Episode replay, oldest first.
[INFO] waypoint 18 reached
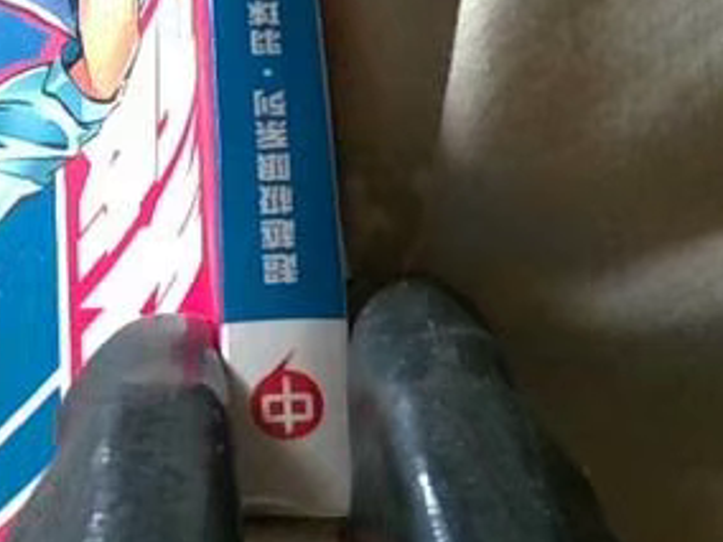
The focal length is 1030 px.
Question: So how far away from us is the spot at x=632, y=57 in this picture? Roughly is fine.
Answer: Approx. 0.08 meters

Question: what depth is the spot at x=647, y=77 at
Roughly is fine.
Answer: Approx. 0.08 meters

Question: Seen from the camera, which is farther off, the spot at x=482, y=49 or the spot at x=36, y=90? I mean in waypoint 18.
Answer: The spot at x=36, y=90

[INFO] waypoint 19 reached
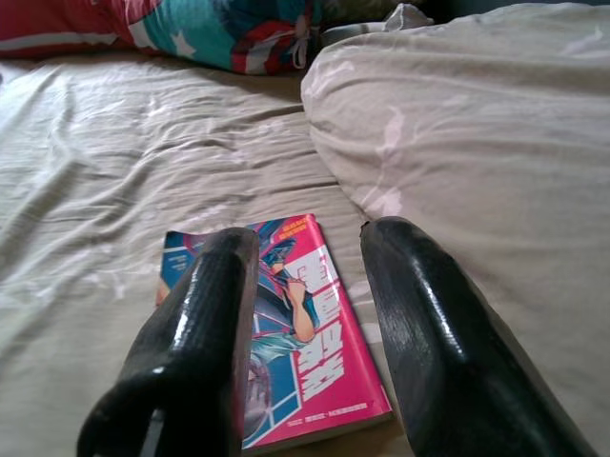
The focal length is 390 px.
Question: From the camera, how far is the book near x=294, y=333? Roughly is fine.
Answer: Approx. 0.26 meters

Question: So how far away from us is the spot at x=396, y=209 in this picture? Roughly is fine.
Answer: Approx. 0.29 meters

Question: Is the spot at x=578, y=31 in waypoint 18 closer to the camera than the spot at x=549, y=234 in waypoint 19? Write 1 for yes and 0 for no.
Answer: 1

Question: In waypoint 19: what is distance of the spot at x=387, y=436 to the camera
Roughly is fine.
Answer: Approx. 0.22 meters

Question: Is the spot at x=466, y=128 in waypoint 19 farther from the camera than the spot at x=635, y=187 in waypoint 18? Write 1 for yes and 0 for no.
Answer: 1

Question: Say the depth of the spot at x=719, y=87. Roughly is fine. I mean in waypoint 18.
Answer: Approx. 0.08 meters

